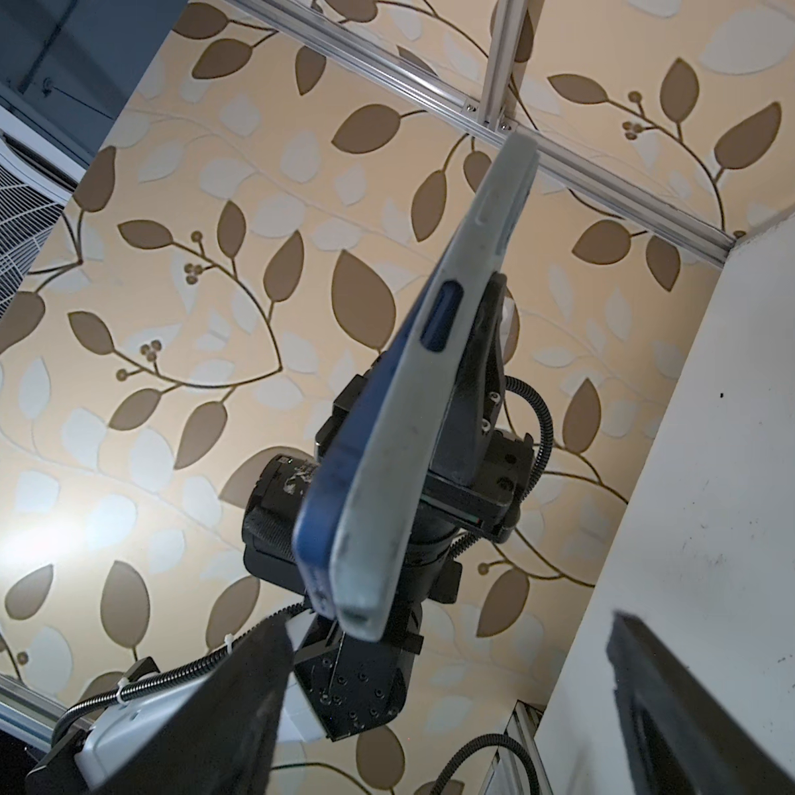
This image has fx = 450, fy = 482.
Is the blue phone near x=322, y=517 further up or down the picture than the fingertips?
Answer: The blue phone near x=322, y=517 is further up in the picture.
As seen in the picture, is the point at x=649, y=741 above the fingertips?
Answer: No.
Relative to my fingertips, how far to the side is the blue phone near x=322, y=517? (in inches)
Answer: 0.8 inches to the left, more or less.
